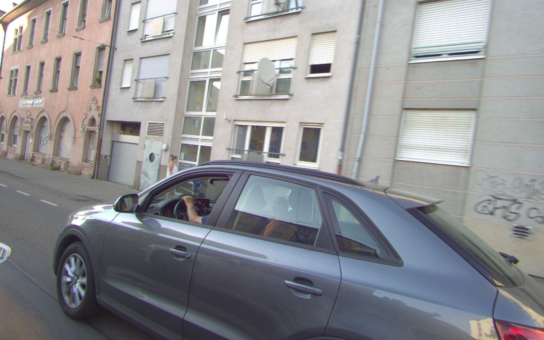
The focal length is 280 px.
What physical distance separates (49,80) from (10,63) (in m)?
9.58

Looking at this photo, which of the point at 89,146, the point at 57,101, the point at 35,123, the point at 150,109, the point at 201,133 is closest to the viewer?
the point at 201,133

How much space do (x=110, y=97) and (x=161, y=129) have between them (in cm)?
465

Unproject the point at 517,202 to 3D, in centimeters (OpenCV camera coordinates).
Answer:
(525, 51, 600)

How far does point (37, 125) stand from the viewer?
784 inches

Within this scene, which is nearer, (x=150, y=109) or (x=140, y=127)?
(x=150, y=109)

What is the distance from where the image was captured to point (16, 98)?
22873 millimetres

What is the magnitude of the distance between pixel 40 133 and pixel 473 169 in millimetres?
25702

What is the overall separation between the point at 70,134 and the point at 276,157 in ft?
49.1

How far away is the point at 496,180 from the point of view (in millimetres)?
6248

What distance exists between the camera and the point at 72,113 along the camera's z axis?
16.7m

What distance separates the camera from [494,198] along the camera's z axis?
6247 mm

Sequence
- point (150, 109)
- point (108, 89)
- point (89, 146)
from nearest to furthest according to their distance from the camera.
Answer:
point (150, 109) → point (108, 89) → point (89, 146)

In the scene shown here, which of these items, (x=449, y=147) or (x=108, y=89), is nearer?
(x=449, y=147)

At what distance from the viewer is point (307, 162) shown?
8.94 m

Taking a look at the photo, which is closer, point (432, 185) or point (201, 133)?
point (432, 185)

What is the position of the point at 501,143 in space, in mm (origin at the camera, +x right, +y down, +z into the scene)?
(5092, -733, 6235)

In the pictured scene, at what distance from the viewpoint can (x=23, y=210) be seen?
22.2 ft

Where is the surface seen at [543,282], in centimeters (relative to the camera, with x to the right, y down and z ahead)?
(533, 199, 550)

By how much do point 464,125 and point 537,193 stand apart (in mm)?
2004

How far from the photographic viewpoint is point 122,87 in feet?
45.8

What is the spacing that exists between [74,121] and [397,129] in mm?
17665

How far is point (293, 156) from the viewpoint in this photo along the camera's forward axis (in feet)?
29.0
